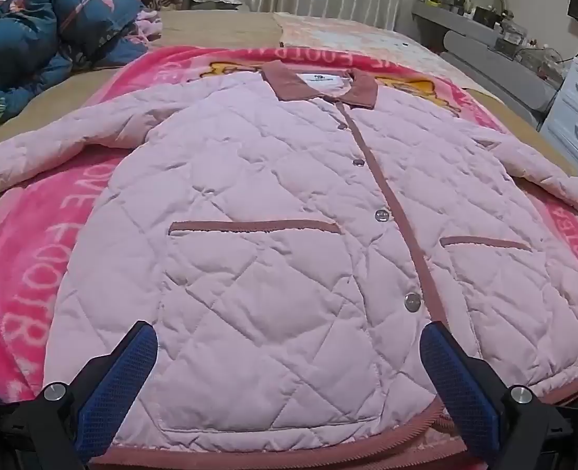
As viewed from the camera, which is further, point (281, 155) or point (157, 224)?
point (281, 155)

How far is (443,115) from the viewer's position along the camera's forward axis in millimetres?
529

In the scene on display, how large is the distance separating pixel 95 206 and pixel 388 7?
3021 mm

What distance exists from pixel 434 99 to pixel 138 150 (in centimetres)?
68.2

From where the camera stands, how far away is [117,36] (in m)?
0.688

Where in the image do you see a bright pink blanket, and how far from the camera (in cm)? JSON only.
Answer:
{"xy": [25, 271], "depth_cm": 22.9}

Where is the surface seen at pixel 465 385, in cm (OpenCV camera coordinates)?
(5.0, 4.2, 7.4)

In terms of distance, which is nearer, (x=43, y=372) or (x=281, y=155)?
(x=43, y=372)

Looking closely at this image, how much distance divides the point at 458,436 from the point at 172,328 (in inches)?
8.84

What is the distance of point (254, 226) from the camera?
0.260 m

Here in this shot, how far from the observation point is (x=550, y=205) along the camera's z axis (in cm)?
43.3

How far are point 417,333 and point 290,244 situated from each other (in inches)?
4.71

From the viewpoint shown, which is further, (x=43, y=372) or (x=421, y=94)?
(x=421, y=94)

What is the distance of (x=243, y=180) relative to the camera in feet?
1.045

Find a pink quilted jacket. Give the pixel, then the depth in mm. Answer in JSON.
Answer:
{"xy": [286, 218], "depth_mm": 277}

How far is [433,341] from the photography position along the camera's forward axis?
0.100 metres

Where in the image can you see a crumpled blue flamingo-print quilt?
(5,45)

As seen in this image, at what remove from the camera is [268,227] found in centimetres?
26.1

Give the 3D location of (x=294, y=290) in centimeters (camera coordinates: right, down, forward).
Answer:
(0.4, 3.9, 22.1)

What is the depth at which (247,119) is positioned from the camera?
1.395 ft
